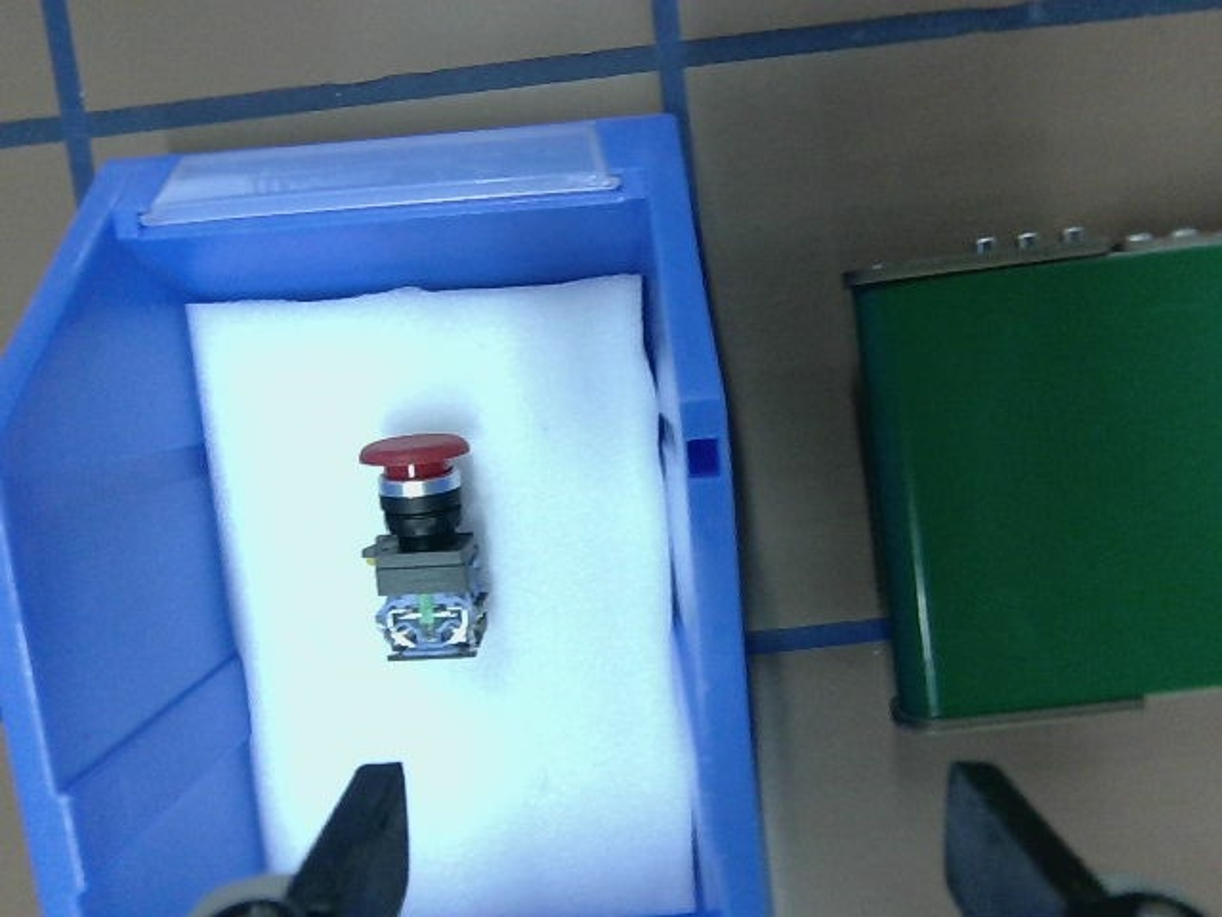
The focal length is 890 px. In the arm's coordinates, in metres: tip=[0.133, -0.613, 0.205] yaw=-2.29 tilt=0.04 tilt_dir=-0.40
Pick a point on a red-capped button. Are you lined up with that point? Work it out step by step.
Red-capped button: at (417, 457)
Where the gripper would land: (658, 576)
Offset right in the image: about -0.082 m
Offset up in the image: about 0.049 m
Image right, in the arm's axes = (cos(yaw), sin(yaw)) = (cos(-2.29), sin(-2.29)) = (-0.659, -0.752)
Image up, in the arm's axes = (-sin(yaw), cos(yaw)) = (0.752, -0.659)
Move = offset right * image right + offset up * image up = -0.082 * (-0.659, -0.752) + 0.049 * (0.752, -0.659) = (0.091, 0.029) m
New position = tip + move = (0.133, -0.613) + (0.091, 0.029) = (0.224, -0.584) m
Length of the move = sqrt(0.091^2 + 0.029^2) = 0.096 m
Lined up (within 0.02 m)? 0.096 >= 0.02, so no
